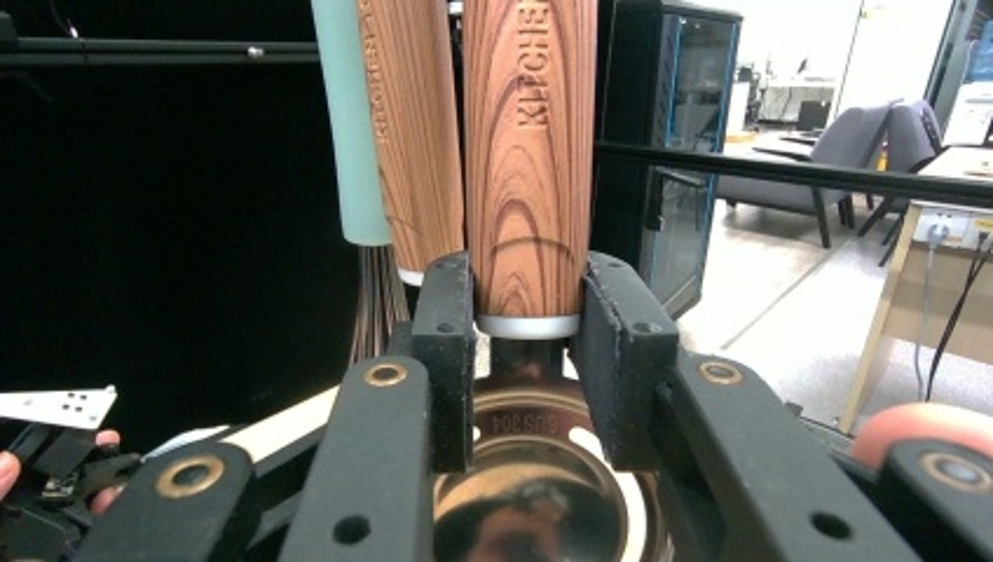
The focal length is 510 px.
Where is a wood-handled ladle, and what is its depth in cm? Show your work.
Position in the image: (530, 153)
Endpoints: (467, 170), (591, 170)
Apparent size = 591 - 467 = 124 px
Real size ≈ 2.3 cm
Depth = focal length × real size / apparent size = 510 × 2.3 / 124 = 9.5 cm
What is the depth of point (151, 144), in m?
0.959
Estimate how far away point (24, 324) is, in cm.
91.2
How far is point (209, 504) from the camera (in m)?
0.053
